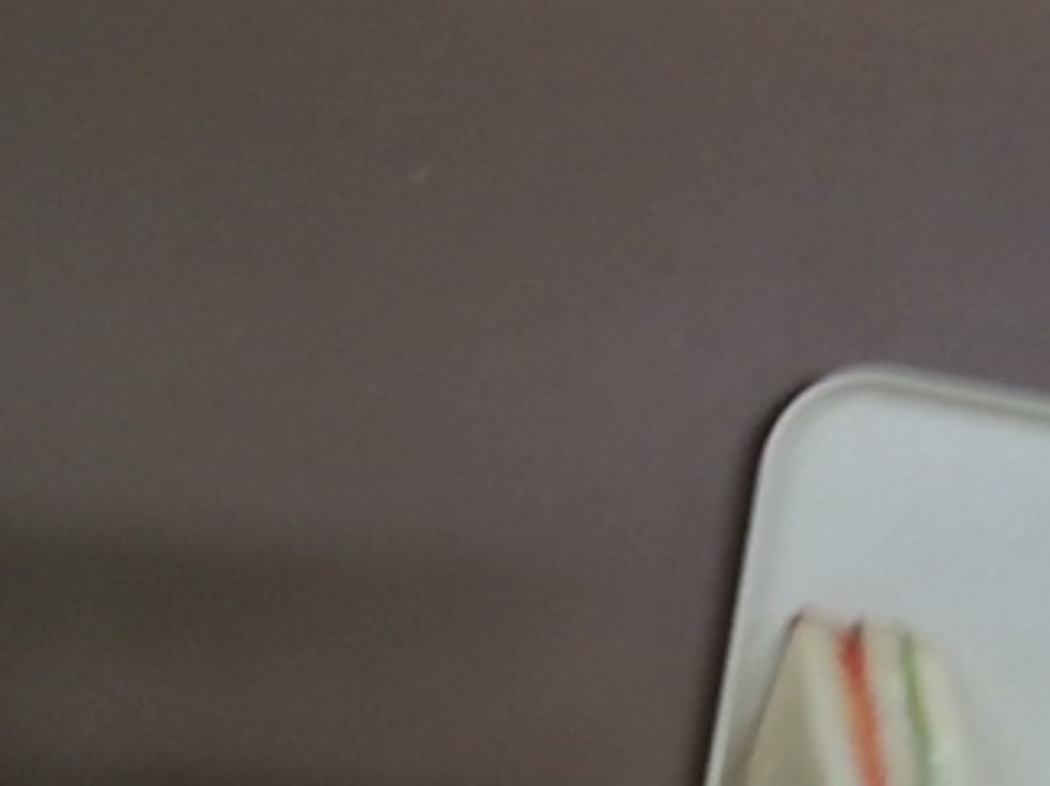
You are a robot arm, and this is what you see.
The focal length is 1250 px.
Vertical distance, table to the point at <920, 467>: 0 mm
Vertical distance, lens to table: 382 mm
